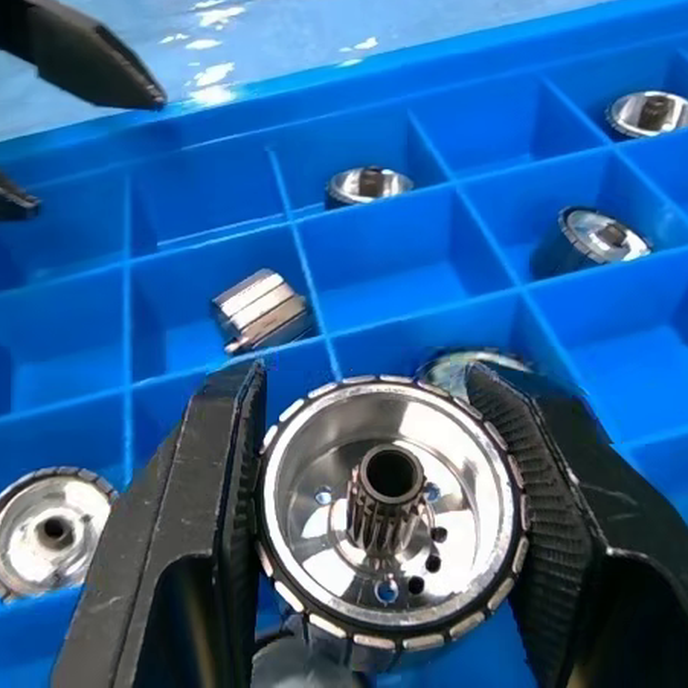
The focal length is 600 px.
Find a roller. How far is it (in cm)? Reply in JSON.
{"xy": [388, 528], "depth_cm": 7.2}
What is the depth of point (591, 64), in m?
0.22
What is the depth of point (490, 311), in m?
0.17
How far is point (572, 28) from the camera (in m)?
0.21
